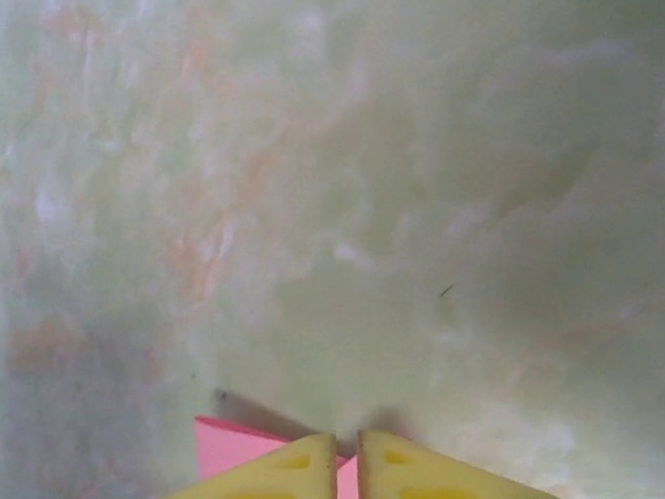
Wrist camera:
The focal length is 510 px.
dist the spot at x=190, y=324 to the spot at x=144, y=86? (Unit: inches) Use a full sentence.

Taking depth into account, the spot at x=190, y=324 and the spot at x=144, y=86 are 3.5 inches apart.

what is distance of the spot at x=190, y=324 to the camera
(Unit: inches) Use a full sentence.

From the viewpoint of this photo, the spot at x=190, y=324 is 7.2 inches away.

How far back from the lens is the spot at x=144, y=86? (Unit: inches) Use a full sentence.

By my estimate, the spot at x=144, y=86 is 7.5 inches from the camera.

